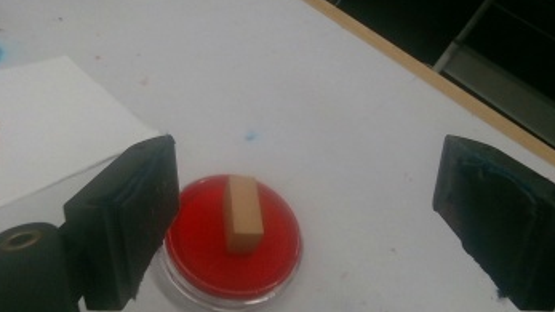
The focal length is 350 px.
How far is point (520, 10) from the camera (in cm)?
135.9
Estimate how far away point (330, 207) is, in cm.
24.6
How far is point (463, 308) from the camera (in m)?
0.223
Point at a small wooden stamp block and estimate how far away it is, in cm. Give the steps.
Location: (243, 213)
Edges: (243, 176), (243, 253)
Size in the image = 253 - 176 = 77 px
True size ~ 4.0 cm
Distance = focal length * true size / size in the image = 350 * 4.0 / 77 = 18.2 cm
